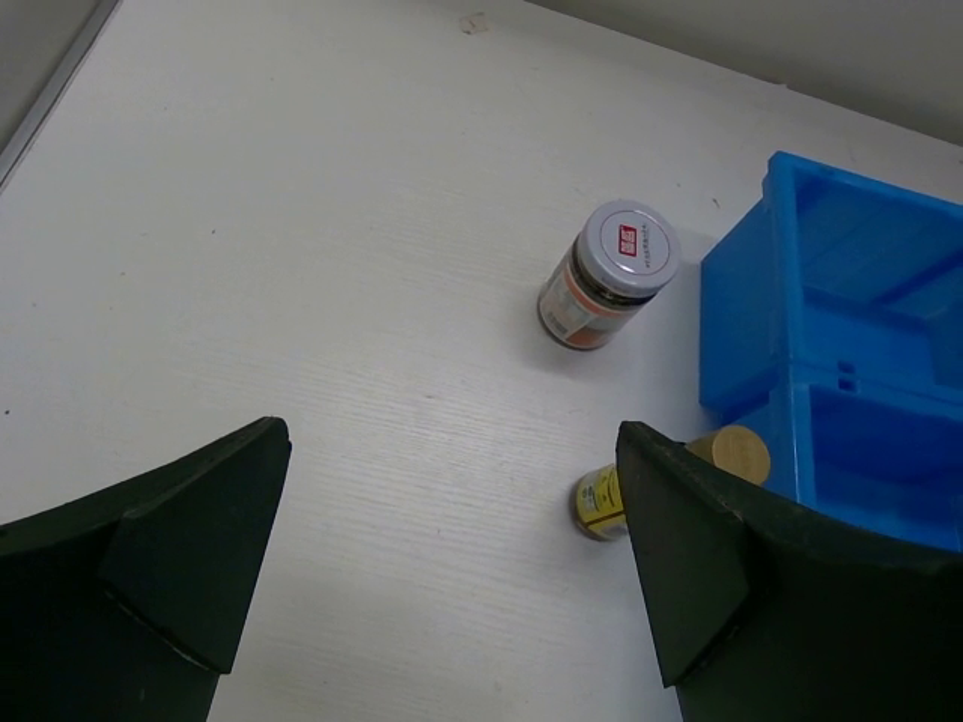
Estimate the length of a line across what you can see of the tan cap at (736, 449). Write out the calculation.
Physical size ~ 2.9 cm
Edge pixels: (708, 435), (770, 466)
Size in the image = sqrt((770 - 708)**2 + (466 - 435)**2) = 69 px
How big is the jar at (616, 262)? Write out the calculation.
Physical size ~ 10.8 cm
Edge pixels: (549, 334), (660, 215)
Size in the image = sqrt((660 - 549)**2 + (334 - 215)**2) = 163 px
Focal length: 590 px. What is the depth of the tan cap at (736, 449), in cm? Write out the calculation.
Distance = focal length * physical size / size in the image = 590 * 2.9 / 69 = 24.8 cm
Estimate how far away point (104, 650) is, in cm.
7.8
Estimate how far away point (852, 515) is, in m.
0.418
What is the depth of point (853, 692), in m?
0.060
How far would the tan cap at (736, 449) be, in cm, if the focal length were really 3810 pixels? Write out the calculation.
Distance = focal length * physical size / size in the image = 3810 * 2.9 / 69 = 160.1 cm
